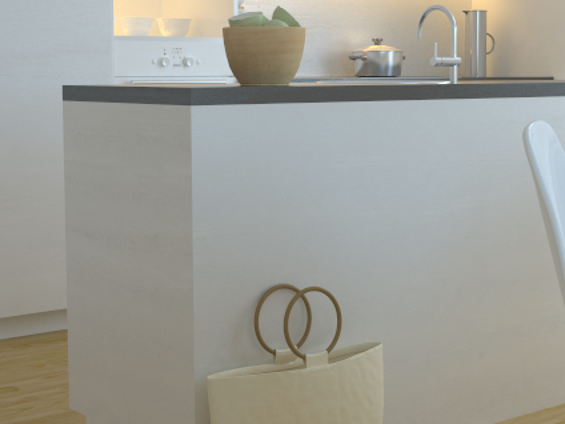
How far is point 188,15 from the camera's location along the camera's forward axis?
5104 mm

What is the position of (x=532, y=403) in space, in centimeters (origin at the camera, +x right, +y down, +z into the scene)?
(72, 55, 340)

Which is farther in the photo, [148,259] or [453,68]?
[453,68]

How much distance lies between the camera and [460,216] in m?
3.15

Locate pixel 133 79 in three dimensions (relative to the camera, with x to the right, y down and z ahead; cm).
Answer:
(-57, -51, 458)

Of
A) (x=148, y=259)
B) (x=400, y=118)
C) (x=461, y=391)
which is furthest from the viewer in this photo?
(x=461, y=391)

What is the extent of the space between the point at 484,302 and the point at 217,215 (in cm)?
94

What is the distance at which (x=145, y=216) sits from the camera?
278 cm

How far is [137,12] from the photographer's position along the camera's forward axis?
520cm

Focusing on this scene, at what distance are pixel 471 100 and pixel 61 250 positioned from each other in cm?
191

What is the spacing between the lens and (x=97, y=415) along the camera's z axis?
120 inches

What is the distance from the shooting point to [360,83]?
10.5 feet

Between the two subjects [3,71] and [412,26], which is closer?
[3,71]

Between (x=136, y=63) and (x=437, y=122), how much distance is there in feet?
6.03

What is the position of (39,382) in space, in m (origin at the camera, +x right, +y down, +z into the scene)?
(-0.77, 0.54, 3.82)

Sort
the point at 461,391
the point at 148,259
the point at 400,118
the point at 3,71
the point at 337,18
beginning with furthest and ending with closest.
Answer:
1. the point at 337,18
2. the point at 3,71
3. the point at 461,391
4. the point at 400,118
5. the point at 148,259

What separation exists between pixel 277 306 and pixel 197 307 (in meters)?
0.23

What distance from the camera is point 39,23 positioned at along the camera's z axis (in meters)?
4.30

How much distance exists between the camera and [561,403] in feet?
11.4

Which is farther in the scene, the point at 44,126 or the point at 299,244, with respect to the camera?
the point at 44,126

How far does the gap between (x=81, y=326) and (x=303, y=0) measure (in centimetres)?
307

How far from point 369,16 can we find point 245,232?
353cm

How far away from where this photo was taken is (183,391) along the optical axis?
2.71 metres
